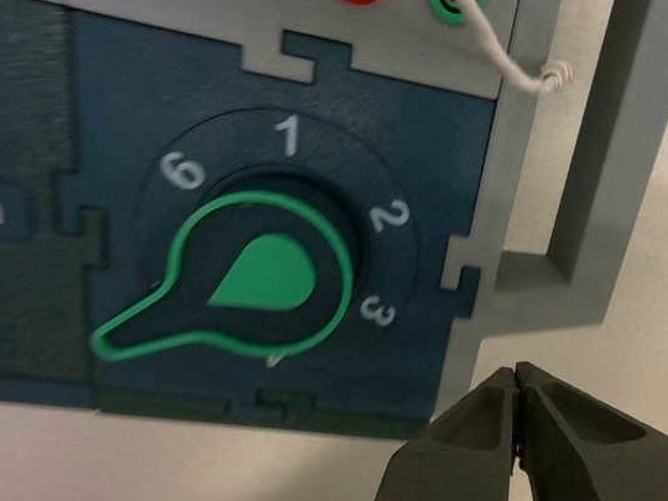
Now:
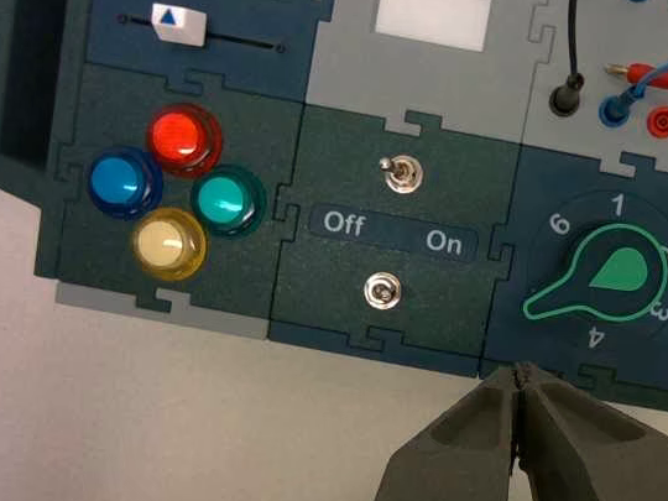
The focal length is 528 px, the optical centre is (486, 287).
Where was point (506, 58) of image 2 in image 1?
out of view
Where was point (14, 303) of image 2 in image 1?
out of view
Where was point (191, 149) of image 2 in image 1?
out of view
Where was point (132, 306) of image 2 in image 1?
out of view
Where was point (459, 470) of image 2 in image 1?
on the gripper
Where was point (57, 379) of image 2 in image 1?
out of view
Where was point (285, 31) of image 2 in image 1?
out of view
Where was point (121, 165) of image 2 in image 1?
out of view
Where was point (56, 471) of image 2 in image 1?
out of view
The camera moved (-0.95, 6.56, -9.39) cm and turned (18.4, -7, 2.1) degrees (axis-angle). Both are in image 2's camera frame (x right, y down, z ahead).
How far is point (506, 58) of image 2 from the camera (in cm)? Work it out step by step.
In image 1: out of view, so can't triangulate
Estimated depth: about 22.9 cm
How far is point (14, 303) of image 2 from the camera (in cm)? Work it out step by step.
In image 1: out of view, so can't triangulate
Estimated depth: about 32.6 cm
